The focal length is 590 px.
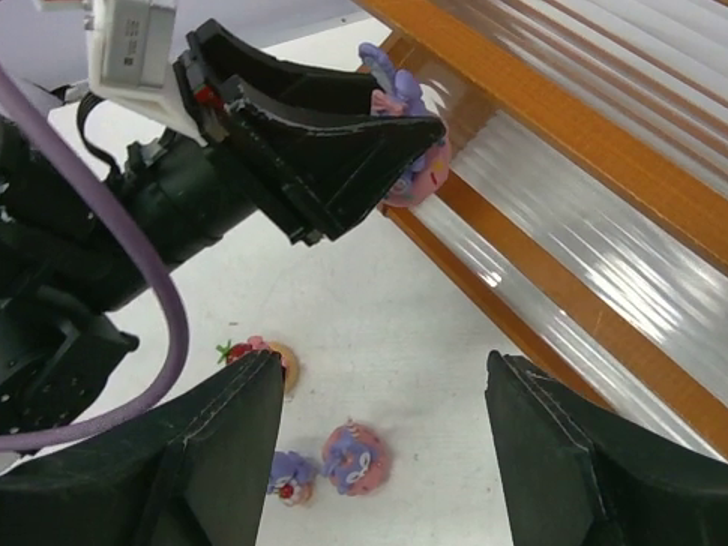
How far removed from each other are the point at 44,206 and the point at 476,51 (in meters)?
0.196

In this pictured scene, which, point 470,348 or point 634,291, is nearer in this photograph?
point 634,291

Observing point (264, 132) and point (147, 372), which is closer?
point (264, 132)

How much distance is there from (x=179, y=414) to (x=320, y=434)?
0.492 meters

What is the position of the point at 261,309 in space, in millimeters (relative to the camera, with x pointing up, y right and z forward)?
(-39, -108, 636)

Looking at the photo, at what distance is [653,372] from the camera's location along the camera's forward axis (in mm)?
313

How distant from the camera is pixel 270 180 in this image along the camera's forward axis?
0.280 meters

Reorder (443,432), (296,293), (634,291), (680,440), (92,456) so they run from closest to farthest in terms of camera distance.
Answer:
(92,456), (680,440), (634,291), (443,432), (296,293)

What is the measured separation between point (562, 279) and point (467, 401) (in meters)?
0.202

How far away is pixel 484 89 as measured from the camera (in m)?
0.250

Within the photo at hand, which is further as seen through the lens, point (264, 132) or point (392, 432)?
point (392, 432)

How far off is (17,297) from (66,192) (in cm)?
5.7

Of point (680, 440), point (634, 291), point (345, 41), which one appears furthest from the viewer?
point (345, 41)

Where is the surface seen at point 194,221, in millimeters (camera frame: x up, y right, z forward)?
(26, -83, 293)

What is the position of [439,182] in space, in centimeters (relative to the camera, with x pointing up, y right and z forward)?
(5.2, 4.3, 33.7)

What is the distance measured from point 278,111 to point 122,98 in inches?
2.50

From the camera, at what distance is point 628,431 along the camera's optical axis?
87 millimetres

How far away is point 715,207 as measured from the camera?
197 mm

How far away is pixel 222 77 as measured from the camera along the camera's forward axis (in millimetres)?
296

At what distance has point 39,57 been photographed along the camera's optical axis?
2.805 feet

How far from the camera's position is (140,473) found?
0.073 metres

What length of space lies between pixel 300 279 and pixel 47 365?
1.138ft

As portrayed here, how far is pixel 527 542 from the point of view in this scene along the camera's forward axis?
0.106 m
